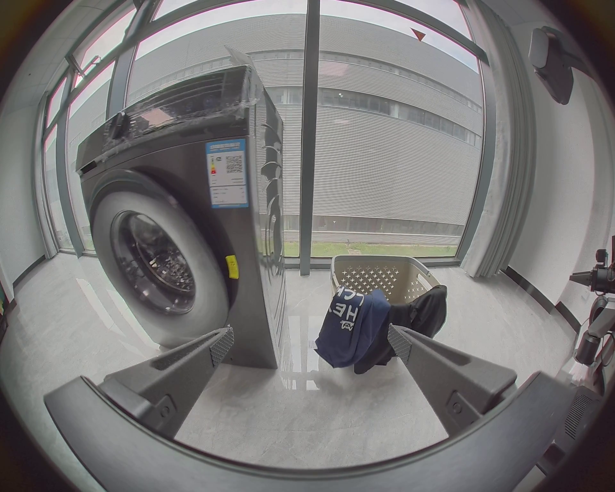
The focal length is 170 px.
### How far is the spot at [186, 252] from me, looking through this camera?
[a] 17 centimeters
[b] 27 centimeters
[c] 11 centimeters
b

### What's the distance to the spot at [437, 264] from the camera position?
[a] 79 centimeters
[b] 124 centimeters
b

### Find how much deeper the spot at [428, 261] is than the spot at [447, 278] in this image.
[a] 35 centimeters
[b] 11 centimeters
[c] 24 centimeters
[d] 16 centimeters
d

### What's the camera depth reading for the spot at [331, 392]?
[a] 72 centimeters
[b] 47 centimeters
b

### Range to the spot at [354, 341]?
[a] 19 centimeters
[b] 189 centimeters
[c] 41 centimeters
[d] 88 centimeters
c

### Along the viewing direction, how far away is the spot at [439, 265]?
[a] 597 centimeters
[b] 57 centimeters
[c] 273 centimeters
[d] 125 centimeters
d

